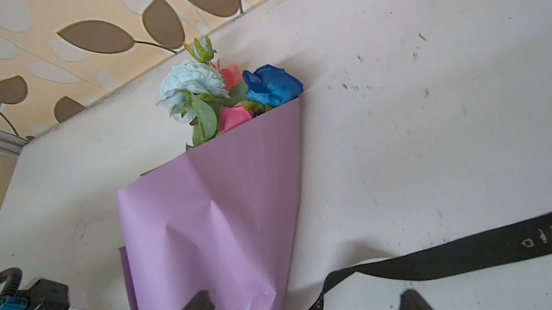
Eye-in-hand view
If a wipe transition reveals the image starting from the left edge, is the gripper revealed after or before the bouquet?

After.

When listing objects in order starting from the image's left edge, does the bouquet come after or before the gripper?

Before.

